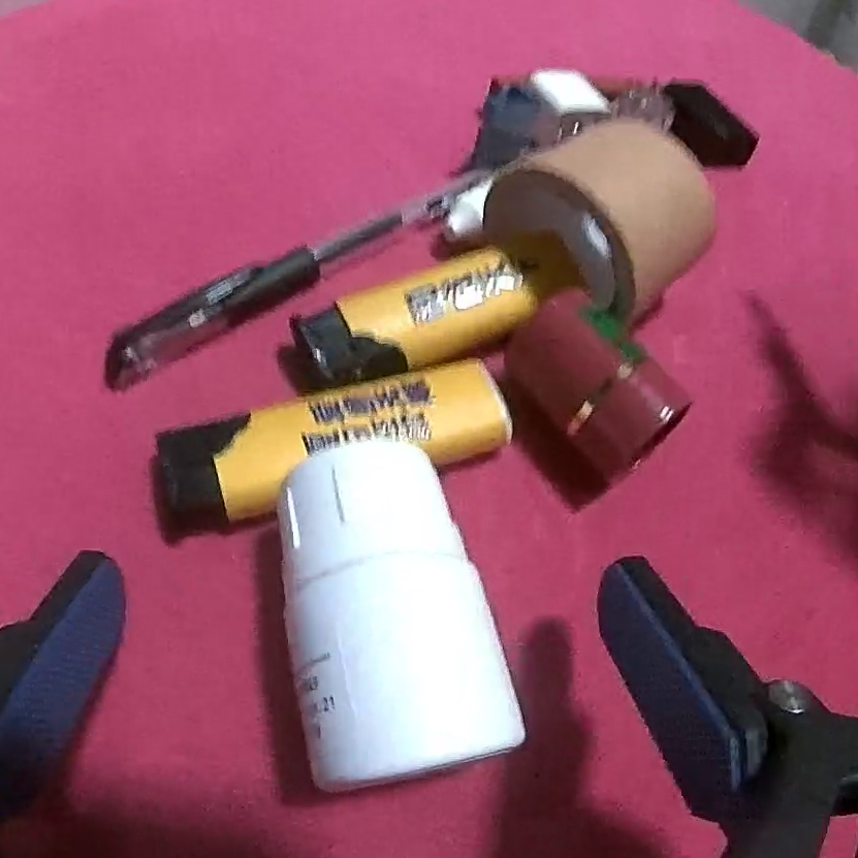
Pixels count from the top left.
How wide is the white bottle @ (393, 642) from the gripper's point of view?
Somewhere near 33 mm.

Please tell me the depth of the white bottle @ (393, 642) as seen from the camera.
I'd say 91 mm.

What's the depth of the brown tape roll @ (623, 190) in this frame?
Roughly 140 mm from the viewpoint.

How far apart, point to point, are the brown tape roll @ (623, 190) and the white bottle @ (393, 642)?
Roughly 117 mm.

